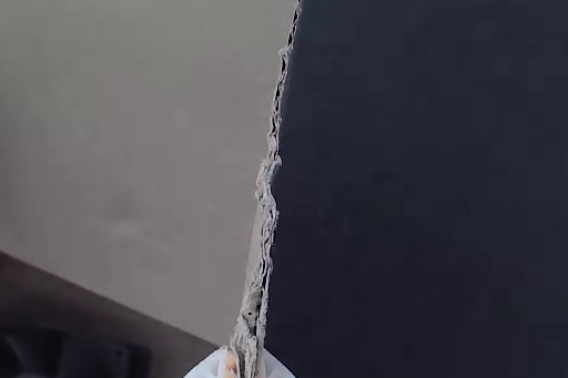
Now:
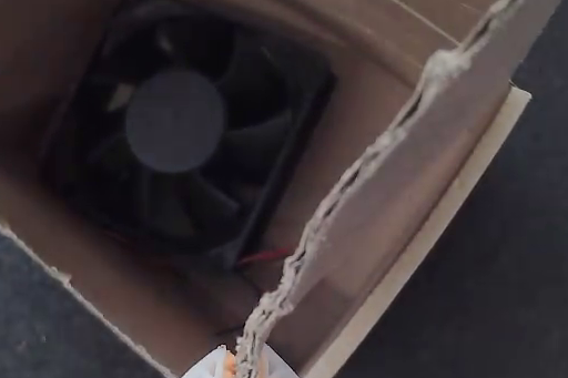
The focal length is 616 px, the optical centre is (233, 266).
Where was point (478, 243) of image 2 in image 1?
out of view
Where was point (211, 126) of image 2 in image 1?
out of view
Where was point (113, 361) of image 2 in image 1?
out of view
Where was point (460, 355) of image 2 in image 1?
out of view
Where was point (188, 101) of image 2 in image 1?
out of view
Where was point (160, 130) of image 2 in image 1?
out of view
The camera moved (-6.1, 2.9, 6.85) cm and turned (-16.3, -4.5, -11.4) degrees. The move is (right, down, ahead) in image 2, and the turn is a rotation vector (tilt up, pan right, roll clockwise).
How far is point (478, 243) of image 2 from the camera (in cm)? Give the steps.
In image 1: out of view, so can't triangulate
Depth by eye ≈ 23.3 cm
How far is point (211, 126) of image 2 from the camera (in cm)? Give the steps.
In image 1: out of view, so can't triangulate
Depth by eye ≈ 23.1 cm
